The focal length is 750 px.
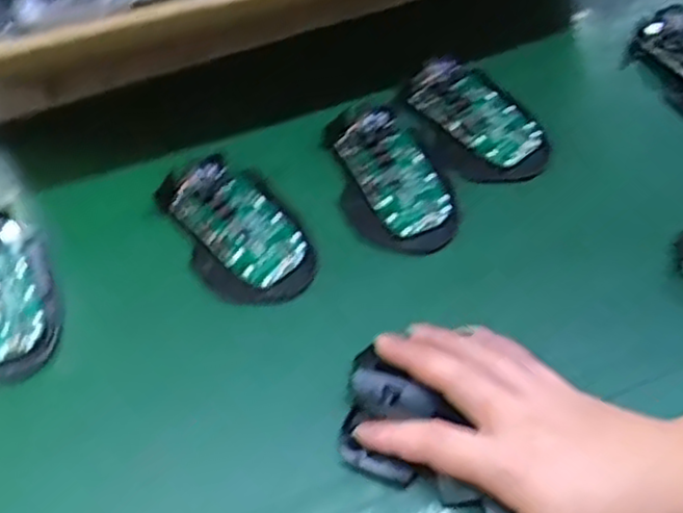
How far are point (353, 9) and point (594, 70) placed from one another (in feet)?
0.618

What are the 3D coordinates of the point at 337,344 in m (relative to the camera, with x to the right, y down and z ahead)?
(-0.003, 0.057, 0.475)

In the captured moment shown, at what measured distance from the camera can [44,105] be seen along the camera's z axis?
0.550 metres

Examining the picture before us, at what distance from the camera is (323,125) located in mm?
518

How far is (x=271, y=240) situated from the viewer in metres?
0.472

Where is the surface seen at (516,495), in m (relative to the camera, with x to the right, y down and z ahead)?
(0.085, 0.117, 0.358)

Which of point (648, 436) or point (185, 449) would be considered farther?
point (185, 449)

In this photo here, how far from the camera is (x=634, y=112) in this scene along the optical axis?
56.3cm

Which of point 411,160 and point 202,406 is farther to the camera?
point 411,160

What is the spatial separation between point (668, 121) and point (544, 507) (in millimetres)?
320

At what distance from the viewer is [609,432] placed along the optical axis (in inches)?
14.36

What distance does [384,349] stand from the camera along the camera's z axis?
41.5 centimetres

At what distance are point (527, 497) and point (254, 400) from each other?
179mm

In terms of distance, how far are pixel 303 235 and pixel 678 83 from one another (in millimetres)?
299

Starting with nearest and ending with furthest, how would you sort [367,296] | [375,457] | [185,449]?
[375,457], [185,449], [367,296]

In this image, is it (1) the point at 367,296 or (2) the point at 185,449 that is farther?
(1) the point at 367,296

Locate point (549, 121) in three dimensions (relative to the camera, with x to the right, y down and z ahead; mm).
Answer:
(163, -105, 599)

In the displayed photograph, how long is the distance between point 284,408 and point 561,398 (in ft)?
0.547

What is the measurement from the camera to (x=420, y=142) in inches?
20.82

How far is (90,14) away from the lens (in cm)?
48.6

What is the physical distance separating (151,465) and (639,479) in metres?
0.267

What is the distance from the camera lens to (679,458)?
13.73 inches

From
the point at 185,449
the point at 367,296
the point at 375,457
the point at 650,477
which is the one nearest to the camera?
the point at 650,477
